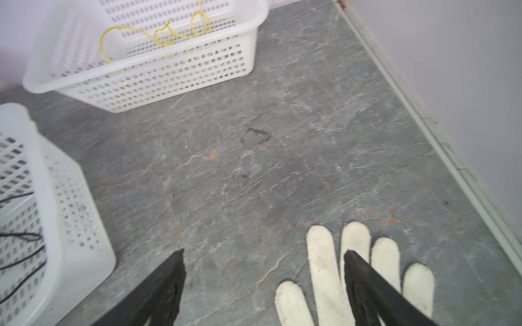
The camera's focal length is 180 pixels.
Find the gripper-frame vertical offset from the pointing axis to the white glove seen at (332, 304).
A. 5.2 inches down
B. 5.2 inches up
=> A.
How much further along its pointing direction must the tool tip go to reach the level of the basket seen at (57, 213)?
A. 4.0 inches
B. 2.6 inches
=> B.
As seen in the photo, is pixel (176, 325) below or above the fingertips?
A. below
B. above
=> A.
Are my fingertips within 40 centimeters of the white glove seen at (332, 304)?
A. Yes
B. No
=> A.
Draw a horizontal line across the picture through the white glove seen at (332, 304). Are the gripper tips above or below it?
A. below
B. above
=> B.
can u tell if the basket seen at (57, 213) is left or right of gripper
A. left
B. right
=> A.
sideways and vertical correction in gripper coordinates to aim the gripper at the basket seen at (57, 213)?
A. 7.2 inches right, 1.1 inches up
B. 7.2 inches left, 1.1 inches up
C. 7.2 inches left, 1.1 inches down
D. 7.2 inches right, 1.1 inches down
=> C.
